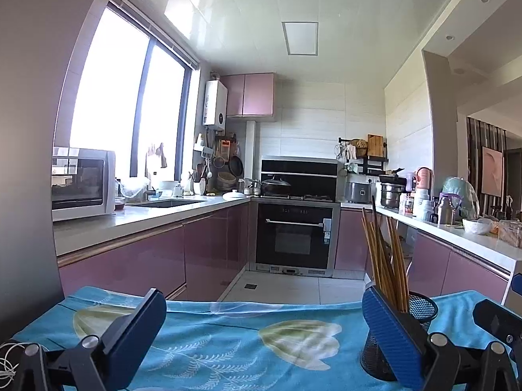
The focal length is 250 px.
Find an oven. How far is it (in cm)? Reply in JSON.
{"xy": [295, 240], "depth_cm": 249.5}
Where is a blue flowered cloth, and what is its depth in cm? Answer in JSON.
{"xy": [238, 389], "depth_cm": 23.2}
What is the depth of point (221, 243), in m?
1.77
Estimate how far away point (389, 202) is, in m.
2.02
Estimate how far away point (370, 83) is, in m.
2.51
